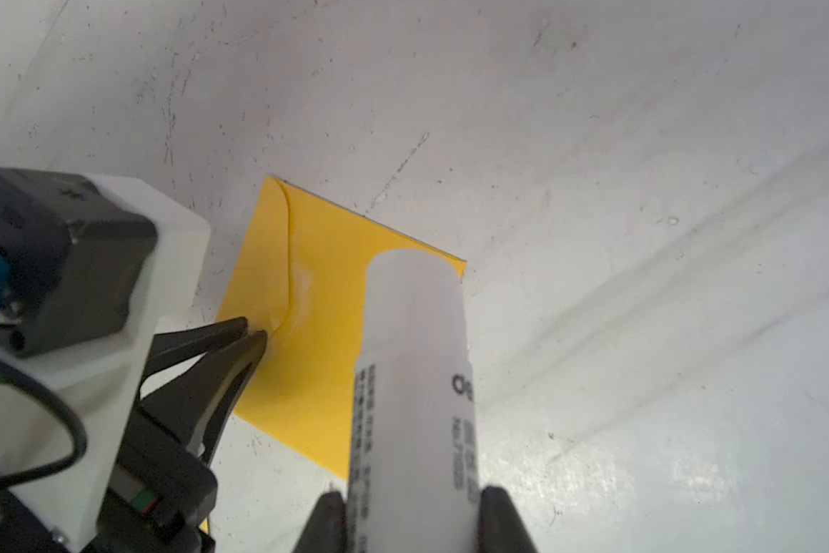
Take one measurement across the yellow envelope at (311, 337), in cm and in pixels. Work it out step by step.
Real size ≈ 12.2 cm
Opposite edges: (266, 434), (367, 219)
Size in pixels = √((367 − 266)² + (434 − 219)²) = 238 px
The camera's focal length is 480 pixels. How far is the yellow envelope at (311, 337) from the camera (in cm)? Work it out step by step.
Distance from the camera = focal length × real size ÷ size in pixels = 480 × 12.2 ÷ 238 = 24.6 cm
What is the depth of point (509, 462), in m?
0.218
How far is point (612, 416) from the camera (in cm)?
20.3
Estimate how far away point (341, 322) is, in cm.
24.0
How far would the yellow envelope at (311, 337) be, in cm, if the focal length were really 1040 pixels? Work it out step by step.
Distance from the camera = focal length × real size ÷ size in pixels = 1040 × 12.2 ÷ 238 = 53.3 cm
